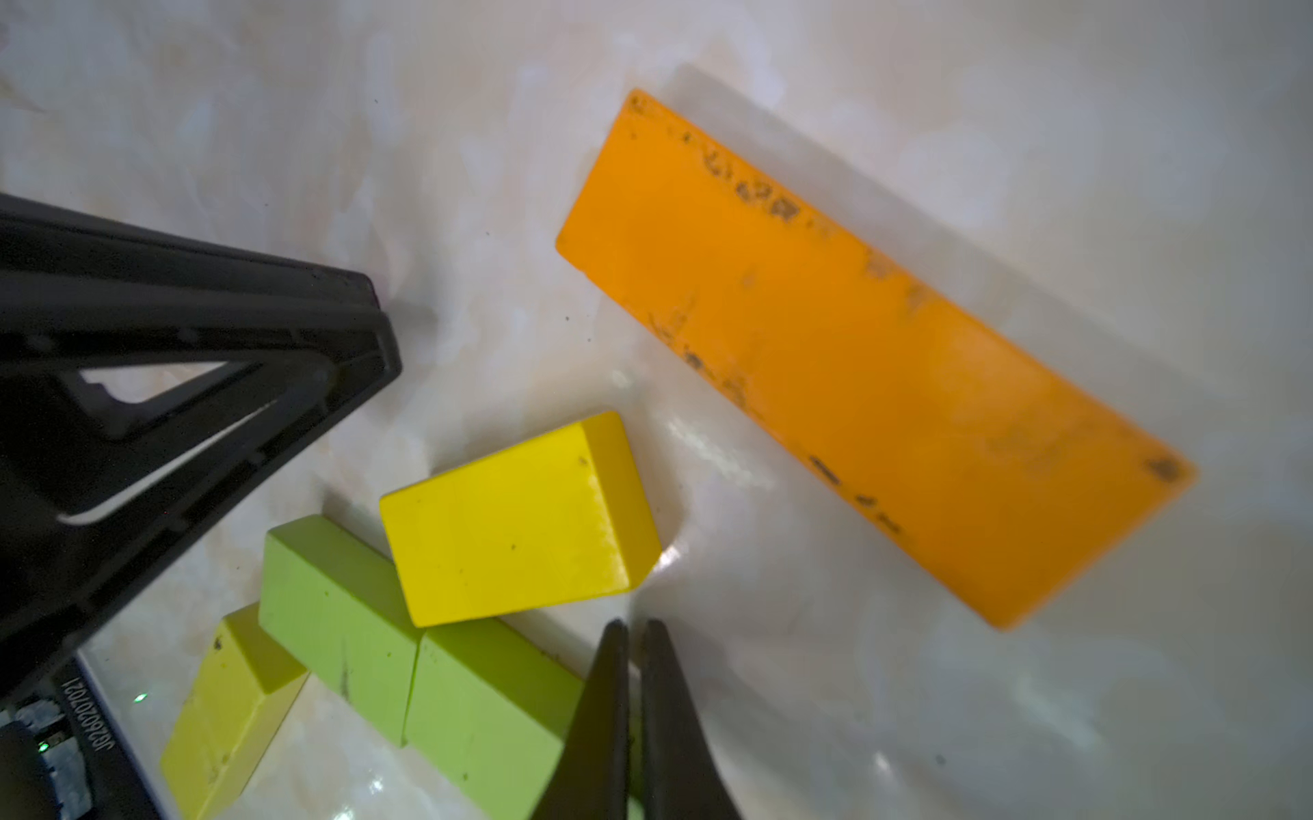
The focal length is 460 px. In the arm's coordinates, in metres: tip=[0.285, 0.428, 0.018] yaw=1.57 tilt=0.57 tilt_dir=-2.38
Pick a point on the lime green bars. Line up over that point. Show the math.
Lime green bars: at (341, 624)
Spot straight below the gripper: (654, 646)
Offset right in the image ≈ -0.081 m
Offset up in the image ≈ -0.007 m, after correcting for the viewing angle (in raw pixels, the point is above the landing spot)
Image right, in the arm's axes = (cos(yaw), sin(yaw)) = (cos(1.57), sin(1.57)) = (0.001, 1.000)
Image up, in the arm's axes = (-sin(yaw), cos(yaw)) = (-1.000, 0.001)
Move = offset right * image right + offset up * image up = -0.081 * (0.001, 1.000) + (-0.007) * (-1.000, 0.001) = (0.007, -0.081) m
New position = tip + move = (0.285, 0.428) + (0.007, -0.081) = (0.292, 0.347) m
Distance to move = sqrt(0.007^2 + (-0.081)^2) = 0.081 m
Lined up already (within 0.02 m)? 0.081 >= 0.02, so no
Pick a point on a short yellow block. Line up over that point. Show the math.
Short yellow block: at (519, 518)
Spot straight below the gripper: (654, 646)
Offset right in the image ≈ -0.023 m
Offset up in the image ≈ 0.028 m
Image right, in the arm's axes = (cos(yaw), sin(yaw)) = (cos(1.57), sin(1.57)) = (0.001, 1.000)
Image up, in the arm's axes = (-sin(yaw), cos(yaw)) = (-1.000, 0.001)
Move = offset right * image right + offset up * image up = -0.023 * (0.001, 1.000) + 0.028 * (-1.000, 0.001) = (-0.028, -0.023) m
New position = tip + move = (0.285, 0.428) + (-0.028, -0.023) = (0.257, 0.405) m
Distance to move = sqrt((-0.028)^2 + (-0.023)^2) = 0.036 m
Lined up already (within 0.02 m)? 0.036 >= 0.02, so no
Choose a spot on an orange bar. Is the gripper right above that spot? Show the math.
Orange bar: at (874, 356)
Spot straight below the gripper: (654, 646)
Offset right in the image ≈ 0.040 m
Offset up in the image ≈ 0.058 m
Image right, in the arm's axes = (cos(yaw), sin(yaw)) = (cos(1.57), sin(1.57)) = (0.001, 1.000)
Image up, in the arm's axes = (-sin(yaw), cos(yaw)) = (-1.000, 0.001)
Move = offset right * image right + offset up * image up = 0.040 * (0.001, 1.000) + 0.058 * (-1.000, 0.001) = (-0.058, 0.040) m
New position = tip + move = (0.285, 0.428) + (-0.058, 0.040) = (0.227, 0.468) m
Distance to move = sqrt((-0.058)^2 + 0.040^2) = 0.070 m
Lined up (within 0.02 m)? 0.070 >= 0.02, so no
